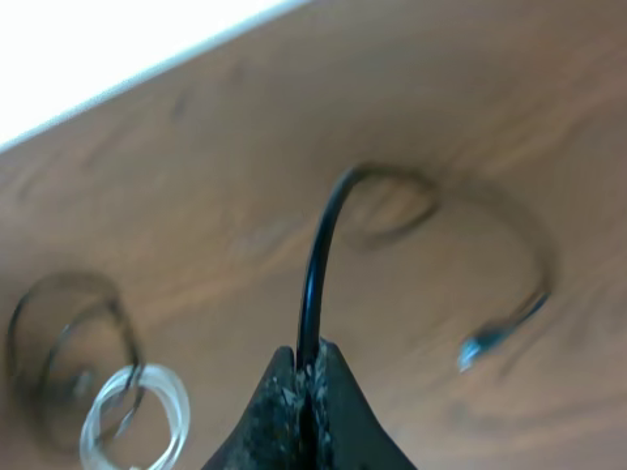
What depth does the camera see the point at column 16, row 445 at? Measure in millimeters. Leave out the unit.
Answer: 436
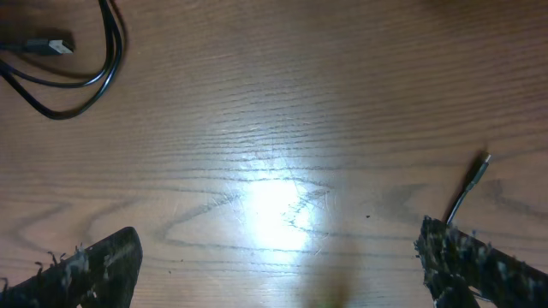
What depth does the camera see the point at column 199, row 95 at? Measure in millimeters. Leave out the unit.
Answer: 232
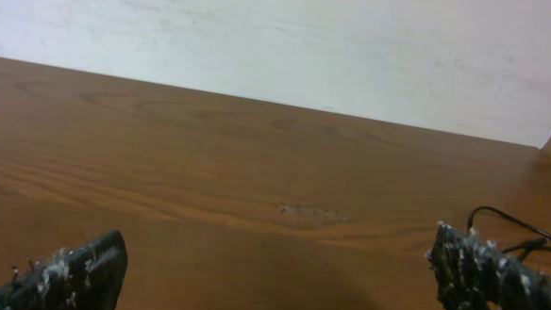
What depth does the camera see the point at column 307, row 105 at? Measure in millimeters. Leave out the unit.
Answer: 598
